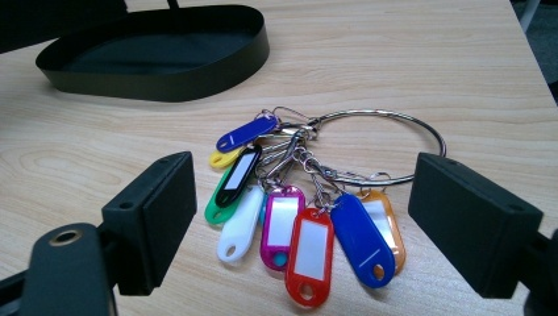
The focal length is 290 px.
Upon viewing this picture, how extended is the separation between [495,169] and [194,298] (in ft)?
0.576

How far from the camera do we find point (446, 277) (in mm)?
125

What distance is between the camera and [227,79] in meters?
0.262

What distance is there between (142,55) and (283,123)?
0.842 feet

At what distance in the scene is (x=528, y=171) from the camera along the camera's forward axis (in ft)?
0.508

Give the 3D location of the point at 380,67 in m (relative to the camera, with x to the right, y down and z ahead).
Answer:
(0.090, -0.079, 0.251)

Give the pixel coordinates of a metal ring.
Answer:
(387,141)

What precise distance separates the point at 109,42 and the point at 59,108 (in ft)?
0.534

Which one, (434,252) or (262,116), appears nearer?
(434,252)

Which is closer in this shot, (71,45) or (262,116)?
(262,116)

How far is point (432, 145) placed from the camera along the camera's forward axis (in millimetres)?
179

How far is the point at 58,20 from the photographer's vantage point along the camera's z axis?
27.3 cm

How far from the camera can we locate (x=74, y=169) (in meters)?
0.226

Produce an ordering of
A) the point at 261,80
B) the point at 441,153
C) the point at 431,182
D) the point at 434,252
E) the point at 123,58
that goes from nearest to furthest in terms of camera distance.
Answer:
1. the point at 431,182
2. the point at 434,252
3. the point at 441,153
4. the point at 261,80
5. the point at 123,58

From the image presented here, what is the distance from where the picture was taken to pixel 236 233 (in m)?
0.152

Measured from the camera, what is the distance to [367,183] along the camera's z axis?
14.5 centimetres

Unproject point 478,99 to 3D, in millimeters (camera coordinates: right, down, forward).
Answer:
(142, -41, 201)

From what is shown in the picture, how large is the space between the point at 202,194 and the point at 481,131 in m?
0.183
